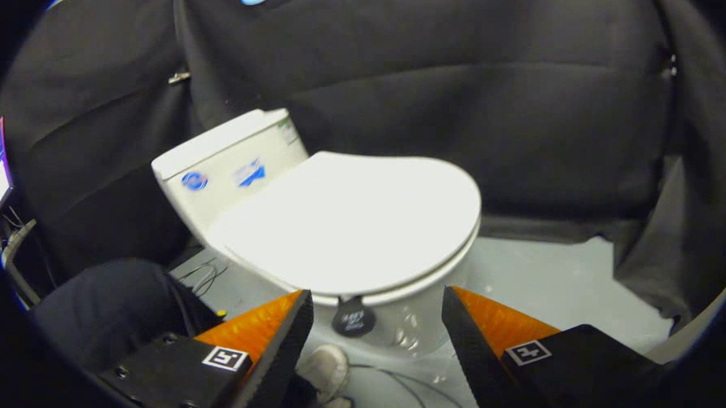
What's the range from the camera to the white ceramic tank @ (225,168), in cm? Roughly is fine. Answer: Approximately 55 cm.
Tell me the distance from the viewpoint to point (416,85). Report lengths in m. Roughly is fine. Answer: Approximately 0.61 m.
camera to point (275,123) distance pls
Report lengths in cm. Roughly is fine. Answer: Approximately 65 cm.
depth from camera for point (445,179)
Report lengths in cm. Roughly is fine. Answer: Approximately 40 cm.
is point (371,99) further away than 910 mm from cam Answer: No.
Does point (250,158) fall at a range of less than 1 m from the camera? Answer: Yes.
